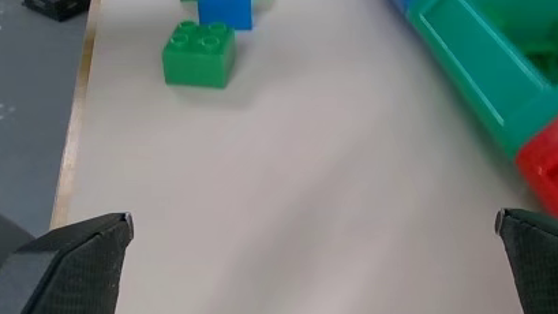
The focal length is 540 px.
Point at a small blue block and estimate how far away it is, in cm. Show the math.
Position in the image: (228, 7)
Edges: (198, 6), (251, 8)
Size in the image = √((251 − 198)² + (8 − 6)²) = 53 px
Physical size ≈ 3.1 cm
Distance from the camera = focal length × physical size / size in the image = 540 × 3.1 / 53 = 31.6 cm
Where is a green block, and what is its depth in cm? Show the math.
Position in the image: (198, 52)
Edges: (163, 51), (233, 57)
Size in the image = √((233 − 163)² + (57 − 51)²) = 70 px
Physical size ≈ 3.6 cm
Distance from the camera = focal length × physical size / size in the image = 540 × 3.6 / 70 = 27.8 cm
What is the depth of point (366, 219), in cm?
21.7
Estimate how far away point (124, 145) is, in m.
0.251
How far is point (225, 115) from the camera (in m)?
0.269
